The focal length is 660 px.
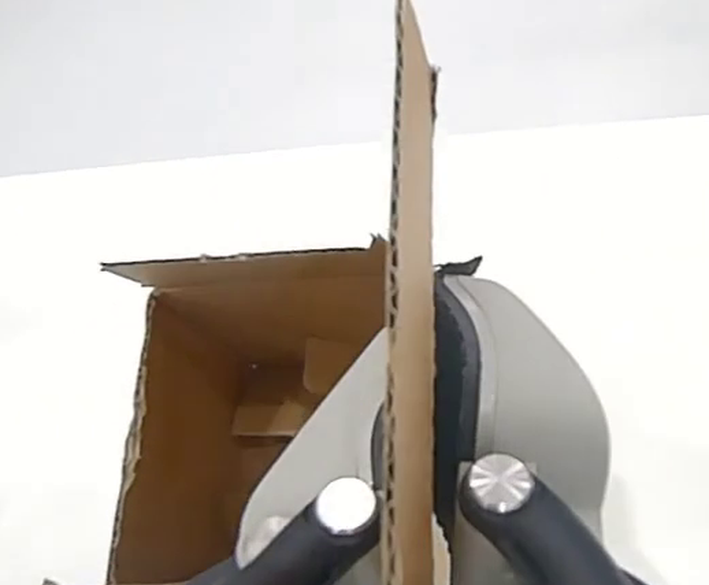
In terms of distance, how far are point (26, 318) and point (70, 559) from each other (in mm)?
164

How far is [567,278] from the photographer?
0.961 ft

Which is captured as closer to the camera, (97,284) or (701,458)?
(701,458)

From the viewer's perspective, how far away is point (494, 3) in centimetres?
133.5

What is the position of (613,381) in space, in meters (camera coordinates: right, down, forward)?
(0.107, 0.037, 0.262)

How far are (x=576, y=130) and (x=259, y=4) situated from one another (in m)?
1.477

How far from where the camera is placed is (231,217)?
40.1 cm

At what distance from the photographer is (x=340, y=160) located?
15.23 inches

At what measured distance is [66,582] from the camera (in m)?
0.329

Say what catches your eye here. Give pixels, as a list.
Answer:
- carton (196, 451)

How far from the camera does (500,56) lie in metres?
1.256

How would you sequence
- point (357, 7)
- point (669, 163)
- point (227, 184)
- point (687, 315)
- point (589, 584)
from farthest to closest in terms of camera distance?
point (357, 7) > point (227, 184) > point (669, 163) > point (687, 315) > point (589, 584)

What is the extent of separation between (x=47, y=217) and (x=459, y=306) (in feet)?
1.418

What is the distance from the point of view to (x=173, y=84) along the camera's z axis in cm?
160.2

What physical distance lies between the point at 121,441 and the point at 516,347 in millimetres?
303

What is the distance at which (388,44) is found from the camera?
54.69 inches

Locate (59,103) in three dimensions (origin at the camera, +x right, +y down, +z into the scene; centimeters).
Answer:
(-72.9, -46.8, 173.2)

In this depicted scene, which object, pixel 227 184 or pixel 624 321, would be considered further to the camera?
pixel 227 184
